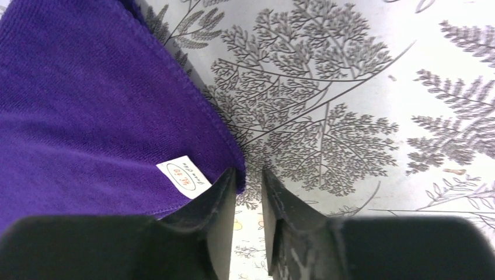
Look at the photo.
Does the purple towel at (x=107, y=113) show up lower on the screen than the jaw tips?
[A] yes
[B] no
B
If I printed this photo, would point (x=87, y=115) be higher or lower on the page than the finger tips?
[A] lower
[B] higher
B
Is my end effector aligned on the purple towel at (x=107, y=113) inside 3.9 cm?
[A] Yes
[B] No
B
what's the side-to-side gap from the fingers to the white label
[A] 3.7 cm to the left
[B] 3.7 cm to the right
A
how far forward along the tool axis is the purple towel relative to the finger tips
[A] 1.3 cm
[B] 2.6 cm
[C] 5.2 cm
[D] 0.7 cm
B
